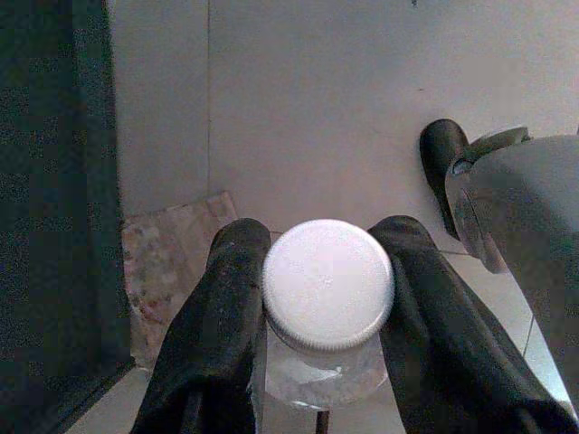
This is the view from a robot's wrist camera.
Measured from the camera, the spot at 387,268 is 76 mm away.
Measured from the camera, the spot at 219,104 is 690 mm away.
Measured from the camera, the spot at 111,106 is 728 mm away.
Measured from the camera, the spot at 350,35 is 614 mm away.
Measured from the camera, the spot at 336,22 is 614 mm away.
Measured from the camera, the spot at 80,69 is 689 mm away.
